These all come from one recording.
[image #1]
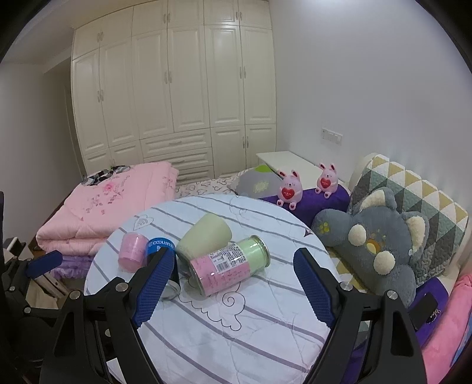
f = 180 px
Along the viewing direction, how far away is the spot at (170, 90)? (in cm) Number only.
147.6

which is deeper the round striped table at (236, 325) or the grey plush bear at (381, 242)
grey plush bear

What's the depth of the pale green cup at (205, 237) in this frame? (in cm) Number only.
32.4

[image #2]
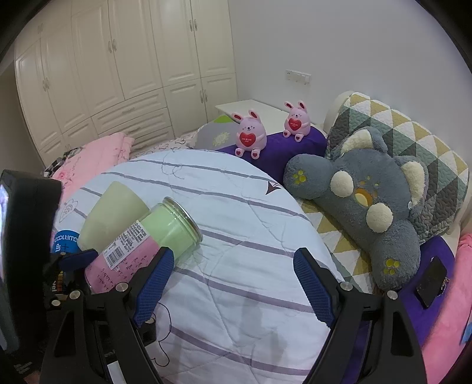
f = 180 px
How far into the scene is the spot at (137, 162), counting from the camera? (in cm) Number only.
37.0

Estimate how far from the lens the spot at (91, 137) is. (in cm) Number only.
128.6

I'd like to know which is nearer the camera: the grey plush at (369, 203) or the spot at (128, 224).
spot at (128, 224)

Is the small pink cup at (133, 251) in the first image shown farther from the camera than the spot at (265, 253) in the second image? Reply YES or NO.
YES

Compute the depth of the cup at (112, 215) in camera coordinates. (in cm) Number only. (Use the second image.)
18.2

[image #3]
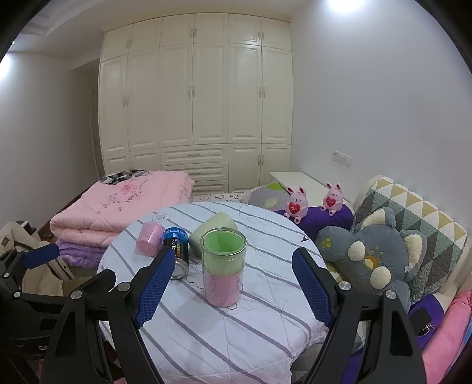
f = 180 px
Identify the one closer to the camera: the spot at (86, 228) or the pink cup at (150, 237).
pink cup at (150, 237)

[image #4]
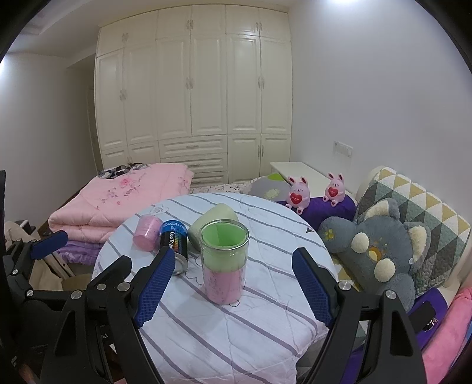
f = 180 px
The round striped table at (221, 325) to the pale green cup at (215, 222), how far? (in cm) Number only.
15.5

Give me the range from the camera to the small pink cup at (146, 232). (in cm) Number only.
35.0

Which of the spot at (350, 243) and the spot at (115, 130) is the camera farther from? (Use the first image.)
spot at (115, 130)

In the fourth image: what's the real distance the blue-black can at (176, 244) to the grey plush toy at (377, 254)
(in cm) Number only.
69.4

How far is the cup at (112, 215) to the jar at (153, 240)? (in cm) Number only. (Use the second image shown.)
8.0

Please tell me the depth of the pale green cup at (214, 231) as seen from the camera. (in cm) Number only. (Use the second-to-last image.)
26.8

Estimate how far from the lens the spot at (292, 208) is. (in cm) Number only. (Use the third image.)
77.1

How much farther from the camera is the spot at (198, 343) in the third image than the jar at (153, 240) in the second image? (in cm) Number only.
5.3

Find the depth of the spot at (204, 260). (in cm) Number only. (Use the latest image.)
22.6

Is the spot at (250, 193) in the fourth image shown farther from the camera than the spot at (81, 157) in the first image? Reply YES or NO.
NO

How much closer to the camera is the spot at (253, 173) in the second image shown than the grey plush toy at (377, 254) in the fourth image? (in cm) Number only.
20.6

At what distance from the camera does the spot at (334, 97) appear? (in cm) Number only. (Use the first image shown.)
97.6

